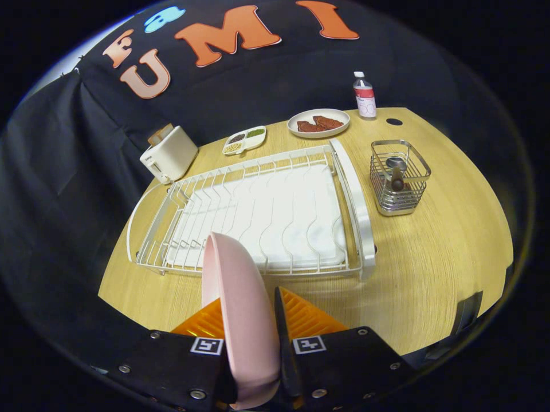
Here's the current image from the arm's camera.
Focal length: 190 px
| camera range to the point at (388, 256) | 8.7 inches. |
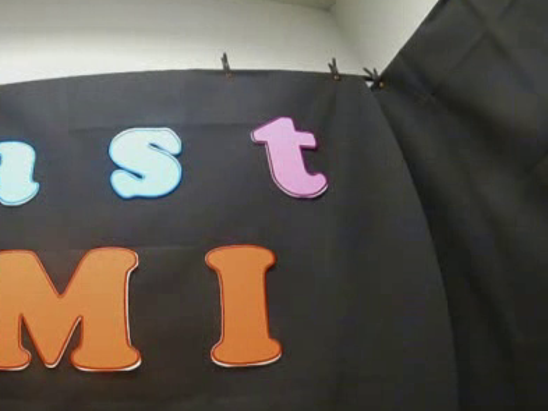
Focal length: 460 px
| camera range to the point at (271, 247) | 41.8 inches. |
